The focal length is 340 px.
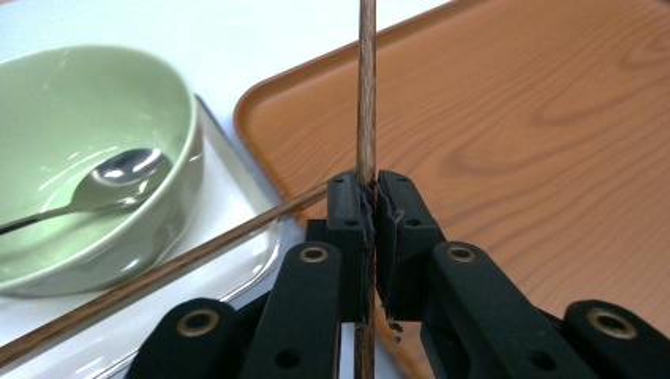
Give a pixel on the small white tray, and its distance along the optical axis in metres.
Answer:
(244,261), 0.176 metres

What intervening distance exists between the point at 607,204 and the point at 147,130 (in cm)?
26.3

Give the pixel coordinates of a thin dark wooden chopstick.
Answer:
(365, 95)

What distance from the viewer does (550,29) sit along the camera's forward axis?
27.7 cm

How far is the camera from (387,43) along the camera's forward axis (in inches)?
10.36

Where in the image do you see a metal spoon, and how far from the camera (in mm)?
[125, 168], 183 mm

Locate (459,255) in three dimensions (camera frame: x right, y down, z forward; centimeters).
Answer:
(2.7, 1.4, 7.5)

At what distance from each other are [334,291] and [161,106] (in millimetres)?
160

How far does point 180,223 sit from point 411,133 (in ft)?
0.473

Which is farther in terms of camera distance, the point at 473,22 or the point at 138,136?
the point at 473,22

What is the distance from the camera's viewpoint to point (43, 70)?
0.164m

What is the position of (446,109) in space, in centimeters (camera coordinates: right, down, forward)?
(7.5, -5.4, 23.0)

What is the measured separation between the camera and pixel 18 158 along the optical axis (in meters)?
0.168

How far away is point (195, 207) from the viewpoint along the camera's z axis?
0.192m

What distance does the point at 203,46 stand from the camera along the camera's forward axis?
0.886 feet

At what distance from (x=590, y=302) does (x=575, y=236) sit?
5.83 inches

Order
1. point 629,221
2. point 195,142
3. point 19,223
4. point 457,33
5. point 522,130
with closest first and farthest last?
point 195,142 → point 19,223 → point 629,221 → point 522,130 → point 457,33

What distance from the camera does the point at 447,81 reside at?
0.245m

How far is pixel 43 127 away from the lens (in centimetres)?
17.3

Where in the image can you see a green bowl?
(78,101)

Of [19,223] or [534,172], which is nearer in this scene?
[19,223]
